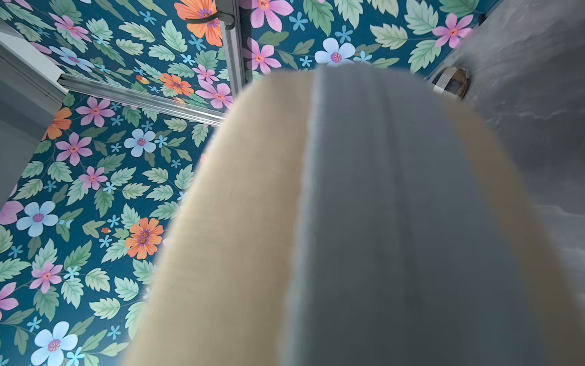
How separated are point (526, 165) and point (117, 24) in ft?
2.44

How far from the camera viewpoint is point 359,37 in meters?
0.40

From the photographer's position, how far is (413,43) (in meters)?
0.38

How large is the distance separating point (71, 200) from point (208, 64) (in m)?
0.53

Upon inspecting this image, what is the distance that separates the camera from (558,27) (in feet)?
0.68

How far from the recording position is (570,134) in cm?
18.5

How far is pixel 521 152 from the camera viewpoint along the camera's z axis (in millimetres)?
224

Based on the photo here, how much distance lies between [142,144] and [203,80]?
29.8cm

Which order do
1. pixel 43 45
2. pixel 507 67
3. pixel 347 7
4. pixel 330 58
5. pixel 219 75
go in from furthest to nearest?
pixel 43 45 > pixel 219 75 > pixel 330 58 > pixel 347 7 > pixel 507 67

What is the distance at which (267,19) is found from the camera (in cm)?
41.5

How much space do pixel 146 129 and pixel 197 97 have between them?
20.6cm

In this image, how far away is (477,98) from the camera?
0.955 feet

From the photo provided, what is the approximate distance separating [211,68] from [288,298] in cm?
60.6

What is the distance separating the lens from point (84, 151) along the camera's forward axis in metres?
0.70

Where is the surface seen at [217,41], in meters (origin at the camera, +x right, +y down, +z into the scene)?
(-0.157, -0.280, 0.479)

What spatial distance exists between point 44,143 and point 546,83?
1.08 metres

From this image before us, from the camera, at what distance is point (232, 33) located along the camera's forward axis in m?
0.43

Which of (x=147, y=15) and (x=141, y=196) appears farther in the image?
(x=141, y=196)

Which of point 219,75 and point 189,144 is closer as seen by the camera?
point 219,75

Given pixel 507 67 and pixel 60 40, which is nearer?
pixel 507 67

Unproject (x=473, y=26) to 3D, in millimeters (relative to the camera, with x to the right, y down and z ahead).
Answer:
(283, -228, 329)

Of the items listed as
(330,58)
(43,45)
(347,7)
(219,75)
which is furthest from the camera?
(43,45)

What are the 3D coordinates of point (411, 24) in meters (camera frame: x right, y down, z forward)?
(0.194, -0.241, 0.350)
